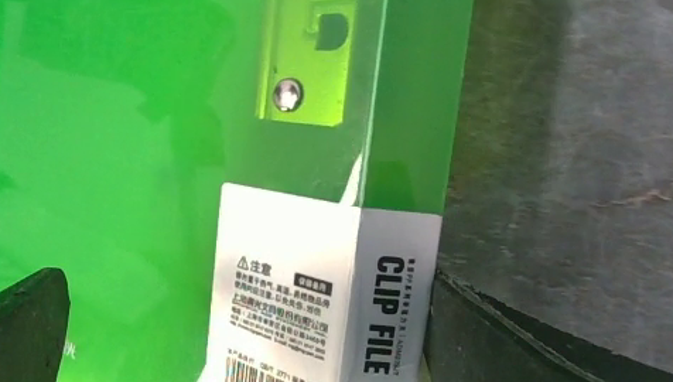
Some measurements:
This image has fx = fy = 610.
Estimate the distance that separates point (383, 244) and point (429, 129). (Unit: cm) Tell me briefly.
The estimated distance from point (429, 129) to point (383, 244) is 2.8 centimeters.
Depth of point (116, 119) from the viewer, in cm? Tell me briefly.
Relative to the camera, point (116, 119) sits at a depth of 19.6 centimeters.
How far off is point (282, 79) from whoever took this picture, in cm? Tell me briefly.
The camera is separated from point (282, 79) by 15.4 centimeters.
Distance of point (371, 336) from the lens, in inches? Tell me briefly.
Point (371, 336) appears at a camera distance of 5.7 inches.
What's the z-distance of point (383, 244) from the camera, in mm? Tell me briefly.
From the viewpoint of this photo, point (383, 244) is 143 millimeters away.
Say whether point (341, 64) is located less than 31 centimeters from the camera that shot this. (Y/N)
Y
